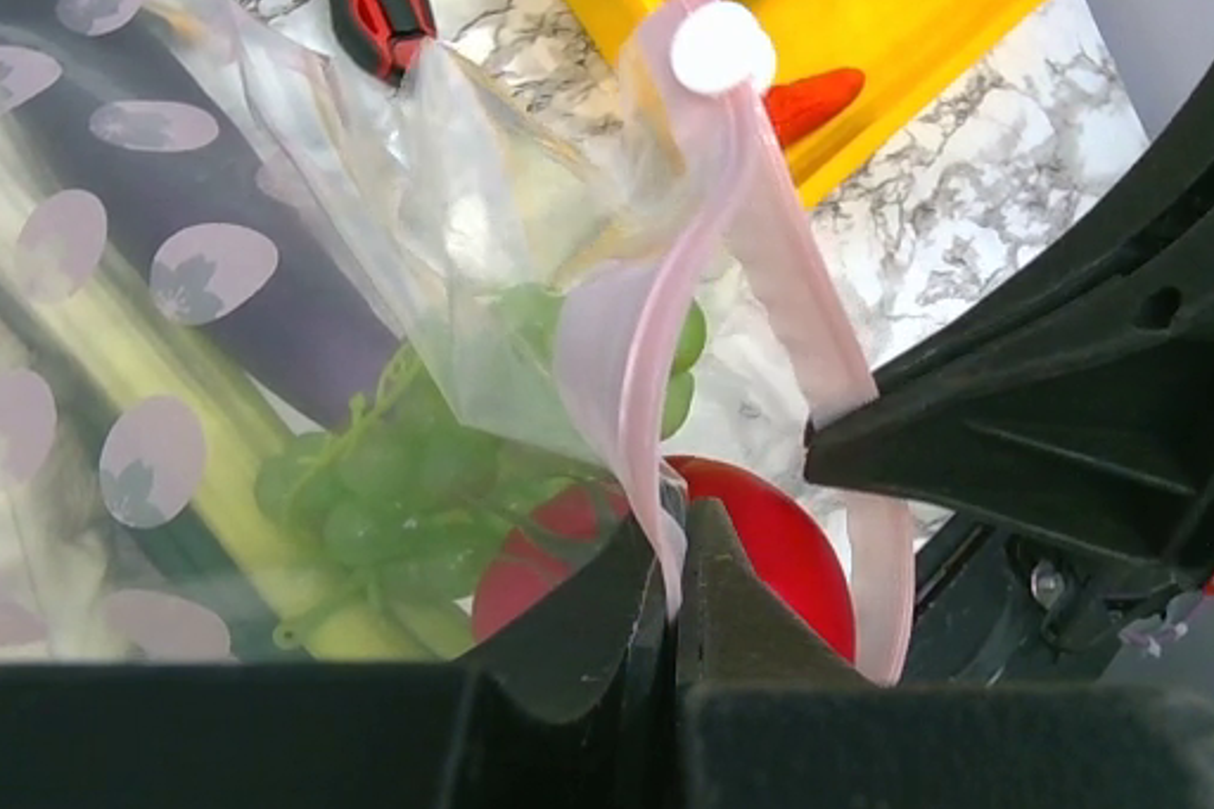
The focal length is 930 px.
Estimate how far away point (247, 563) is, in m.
0.214
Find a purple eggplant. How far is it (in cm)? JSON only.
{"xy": [122, 124], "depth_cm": 24.1}
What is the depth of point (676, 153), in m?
0.145
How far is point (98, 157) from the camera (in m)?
0.237
